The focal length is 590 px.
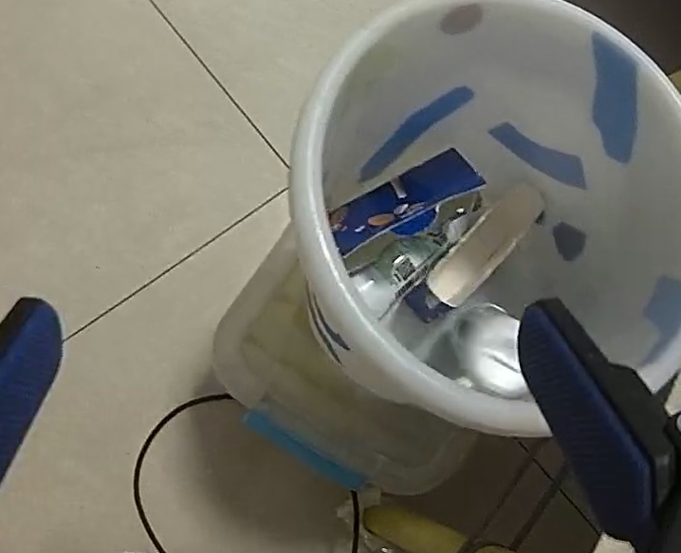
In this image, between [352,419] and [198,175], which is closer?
[352,419]

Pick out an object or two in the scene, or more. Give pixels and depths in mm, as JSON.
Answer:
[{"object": "white trash bin", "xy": [644, 230], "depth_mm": 262}]

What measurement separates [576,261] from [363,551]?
29.5cm

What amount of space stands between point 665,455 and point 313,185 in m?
0.146

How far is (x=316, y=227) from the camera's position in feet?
0.624

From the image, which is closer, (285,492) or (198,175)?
(285,492)

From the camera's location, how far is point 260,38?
545 mm

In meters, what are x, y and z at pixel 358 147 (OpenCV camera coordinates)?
(0.010, -0.068, 0.305)

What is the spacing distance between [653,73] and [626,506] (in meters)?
0.220

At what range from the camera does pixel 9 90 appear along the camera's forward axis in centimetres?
48.7

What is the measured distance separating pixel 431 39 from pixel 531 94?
2.96 inches

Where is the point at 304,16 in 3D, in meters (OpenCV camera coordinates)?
(-0.035, -0.267, 0.560)

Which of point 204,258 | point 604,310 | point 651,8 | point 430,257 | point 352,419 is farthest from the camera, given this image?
point 651,8

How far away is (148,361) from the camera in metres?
0.462

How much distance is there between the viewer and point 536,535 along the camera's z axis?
1.613 feet

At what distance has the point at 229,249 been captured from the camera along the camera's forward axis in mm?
494

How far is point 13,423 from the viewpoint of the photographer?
0.086 meters

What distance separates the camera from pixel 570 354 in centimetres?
9.8
